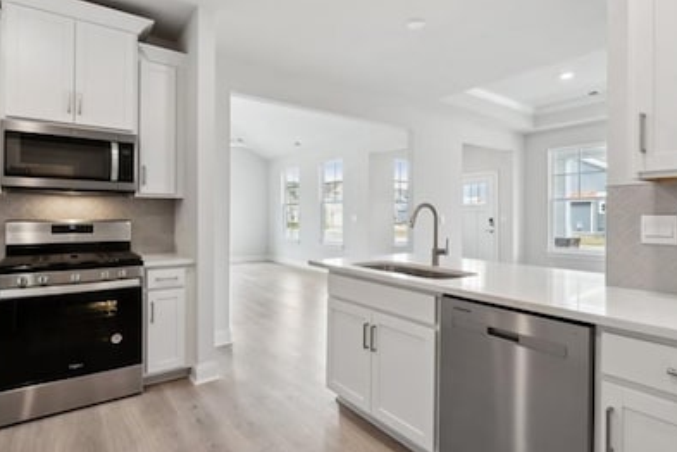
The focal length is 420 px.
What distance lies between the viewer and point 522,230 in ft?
24.7

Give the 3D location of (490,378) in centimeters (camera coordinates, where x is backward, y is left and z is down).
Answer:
(-168, -61, 60)

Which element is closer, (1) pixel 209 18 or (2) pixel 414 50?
(1) pixel 209 18

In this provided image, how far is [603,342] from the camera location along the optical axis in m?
1.35

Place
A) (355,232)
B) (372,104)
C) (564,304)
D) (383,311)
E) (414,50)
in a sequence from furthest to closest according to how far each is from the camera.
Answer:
1. (355,232)
2. (372,104)
3. (414,50)
4. (383,311)
5. (564,304)

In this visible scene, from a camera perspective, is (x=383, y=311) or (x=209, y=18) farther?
(x=209, y=18)

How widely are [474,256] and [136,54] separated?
6.72 meters

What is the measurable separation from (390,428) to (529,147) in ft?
21.4

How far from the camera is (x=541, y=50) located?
152 inches

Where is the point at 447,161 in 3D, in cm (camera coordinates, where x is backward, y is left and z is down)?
(-620, -162, -98)

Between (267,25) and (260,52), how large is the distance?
606 mm

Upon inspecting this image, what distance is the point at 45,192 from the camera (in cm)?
287

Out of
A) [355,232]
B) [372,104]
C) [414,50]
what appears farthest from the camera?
[355,232]

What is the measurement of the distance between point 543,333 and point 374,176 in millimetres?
6716

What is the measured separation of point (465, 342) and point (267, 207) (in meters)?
9.64

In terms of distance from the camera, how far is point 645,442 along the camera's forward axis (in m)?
1.26

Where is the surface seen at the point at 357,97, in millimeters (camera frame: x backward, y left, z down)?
(-5097, -235, -1591)

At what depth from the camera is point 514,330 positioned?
62.3 inches

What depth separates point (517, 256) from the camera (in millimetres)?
7544

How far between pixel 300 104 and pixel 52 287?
2924mm

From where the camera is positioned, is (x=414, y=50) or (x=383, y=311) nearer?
(x=383, y=311)

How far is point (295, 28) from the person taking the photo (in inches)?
133

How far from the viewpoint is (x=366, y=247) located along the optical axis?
8.20m
